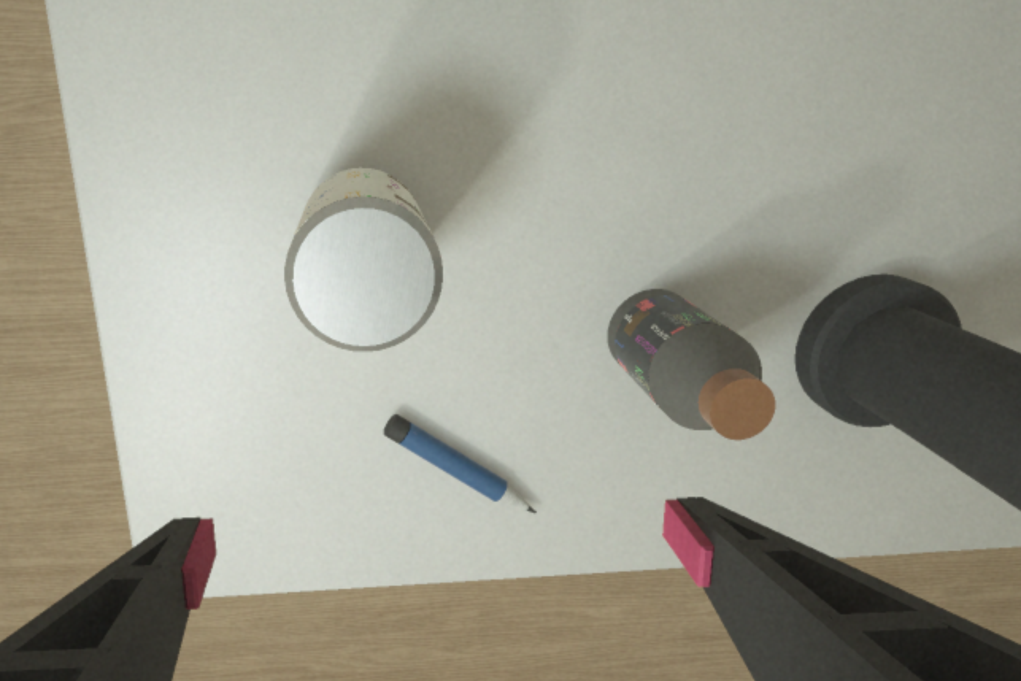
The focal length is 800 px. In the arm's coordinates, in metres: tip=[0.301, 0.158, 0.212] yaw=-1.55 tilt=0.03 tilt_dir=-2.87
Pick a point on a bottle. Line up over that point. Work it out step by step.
Bottle: pixel (691, 364)
Where the gripper would land: (388, 249)
Offset right in the image ≈ 0.144 m
Offset up in the image ≈ -0.065 m
Image right, in the arm's axes = (cos(yaw), sin(yaw)) = (cos(-1.55), sin(-1.55)) = (0.021, -1.000)
Image up, in the arm's axes = (-sin(yaw), cos(yaw)) = (1.000, 0.021)
Move = offset right × image right + offset up × image up = 0.144 × (0.021, -1.000) + (-0.065) × (1.000, 0.021) = (-0.062, -0.145) m
New position = tip + move = (0.301, 0.158) + (-0.062, -0.145) = (0.239, 0.013) m
Length of the move = √((-0.062)² + (-0.145)²) = 0.158 m
Lined up to begin with (within 0.02 m)? 0.158 ≥ 0.02, so no
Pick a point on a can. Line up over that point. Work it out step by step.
Can: pixel (362, 262)
Where the gripper would land: (388, 249)
Offset right in the image ≈ -0.010 m
Offset up in the image ≈ -0.005 m
Image right, in the arm's axes = (cos(yaw), sin(yaw)) = (cos(-1.55), sin(-1.55)) = (0.021, -1.000)
Image up, in the arm's axes = (-sin(yaw), cos(yaw)) = (1.000, 0.021)
Move = offset right × image right + offset up × image up = -0.010 × (0.021, -1.000) + (-0.005) × (1.000, 0.021) = (-0.005, 0.010) m
New position = tip + move = (0.301, 0.158) + (-0.005, 0.010) = (0.296, 0.168) m
Length of the move = √((-0.005)² + 0.010²) = 0.011 m
Lined up to begin with (within 0.02 m)? 0.011 < 0.02, so yes
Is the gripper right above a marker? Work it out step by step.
Marker: pixel (453, 462)
Where the gripper would land: (388, 249)
Offset right in the image ≈ 0.040 m
Offset up in the image ≈ -0.151 m
Image right, in the arm's axes = (cos(yaw), sin(yaw)) = (cos(-1.55), sin(-1.55)) = (0.021, -1.000)
Image up, in the arm's axes = (-sin(yaw), cos(yaw)) = (1.000, 0.021)
Move = offset right × image right + offset up × image up = 0.040 × (0.021, -1.000) + (-0.151) × (1.000, 0.021) = (-0.150, -0.043) m
New position = tip + move = (0.301, 0.158) + (-0.150, -0.043) = (0.151, 0.115) m
Length of the move = √((-0.150)² + (-0.043)²) = 0.156 m
Lined up (within 0.02 m)? 0.156 ≥ 0.02, so no
